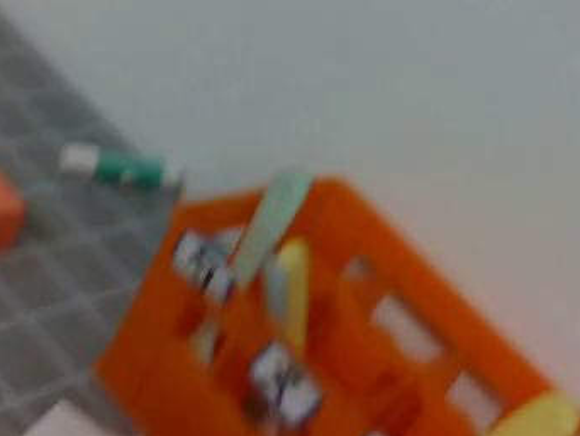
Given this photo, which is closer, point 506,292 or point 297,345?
point 297,345

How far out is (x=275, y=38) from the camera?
638 mm

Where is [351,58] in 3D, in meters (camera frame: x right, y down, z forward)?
(0.037, -0.096, 0.605)

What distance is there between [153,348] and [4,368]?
7.3 centimetres

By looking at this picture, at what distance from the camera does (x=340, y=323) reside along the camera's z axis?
2.004ft

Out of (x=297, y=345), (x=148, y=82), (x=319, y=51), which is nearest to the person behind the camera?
(x=297, y=345)

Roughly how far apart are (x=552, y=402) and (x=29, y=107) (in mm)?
372

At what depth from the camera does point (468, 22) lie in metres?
0.55

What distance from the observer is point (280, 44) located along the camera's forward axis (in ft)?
2.09

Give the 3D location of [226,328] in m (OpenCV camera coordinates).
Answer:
(-0.030, 0.052, 0.487)

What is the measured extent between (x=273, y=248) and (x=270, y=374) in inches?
2.66

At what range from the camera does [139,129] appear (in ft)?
2.39

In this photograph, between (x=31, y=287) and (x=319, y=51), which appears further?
(x=319, y=51)

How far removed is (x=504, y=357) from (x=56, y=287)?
24.8cm

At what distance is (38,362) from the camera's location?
0.52 meters

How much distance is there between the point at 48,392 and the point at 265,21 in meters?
0.27

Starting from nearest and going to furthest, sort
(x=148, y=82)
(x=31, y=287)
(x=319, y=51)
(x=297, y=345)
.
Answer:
(x=297, y=345)
(x=31, y=287)
(x=319, y=51)
(x=148, y=82)

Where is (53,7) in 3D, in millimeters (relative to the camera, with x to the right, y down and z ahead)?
(-176, -156, 756)

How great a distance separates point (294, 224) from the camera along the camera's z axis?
0.63 m

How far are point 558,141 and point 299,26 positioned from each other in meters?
0.18

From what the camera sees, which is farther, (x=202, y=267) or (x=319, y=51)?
(x=319, y=51)

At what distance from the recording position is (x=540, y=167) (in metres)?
0.54

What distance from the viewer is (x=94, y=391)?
53.1 centimetres
